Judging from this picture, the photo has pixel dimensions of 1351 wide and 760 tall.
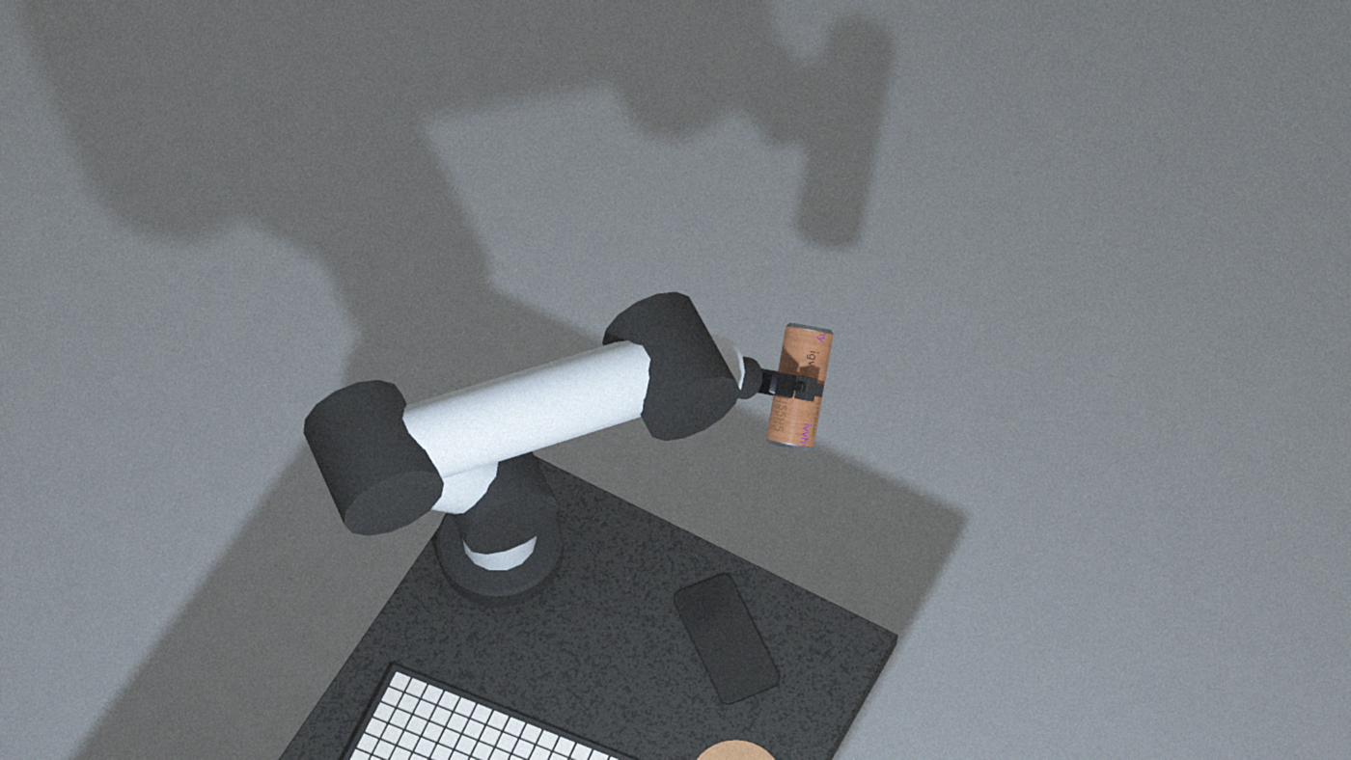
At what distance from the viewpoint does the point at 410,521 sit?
2.403 meters

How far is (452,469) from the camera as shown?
2.390 metres

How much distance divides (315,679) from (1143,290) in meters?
1.325

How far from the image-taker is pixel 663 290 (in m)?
3.592

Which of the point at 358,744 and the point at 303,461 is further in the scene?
the point at 303,461

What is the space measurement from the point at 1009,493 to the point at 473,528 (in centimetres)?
115.8

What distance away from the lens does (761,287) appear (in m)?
3.594

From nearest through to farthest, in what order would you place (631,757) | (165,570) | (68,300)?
1. (631,757)
2. (165,570)
3. (68,300)

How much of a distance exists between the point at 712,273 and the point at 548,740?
47.81 inches

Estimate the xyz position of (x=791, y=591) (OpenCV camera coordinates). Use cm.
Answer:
(12.6, 22.9, 263.8)

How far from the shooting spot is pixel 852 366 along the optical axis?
138.65 inches

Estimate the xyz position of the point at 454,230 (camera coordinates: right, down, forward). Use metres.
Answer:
(-0.330, -0.225, 3.651)

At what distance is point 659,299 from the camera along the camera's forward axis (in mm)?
2480

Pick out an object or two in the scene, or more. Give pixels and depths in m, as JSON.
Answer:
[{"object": "phone", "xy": [726, 639], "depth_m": 2.600}]

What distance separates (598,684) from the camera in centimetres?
258.3

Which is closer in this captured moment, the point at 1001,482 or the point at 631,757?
the point at 631,757

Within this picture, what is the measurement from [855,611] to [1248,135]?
1.024 m

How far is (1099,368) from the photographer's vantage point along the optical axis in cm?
351.8
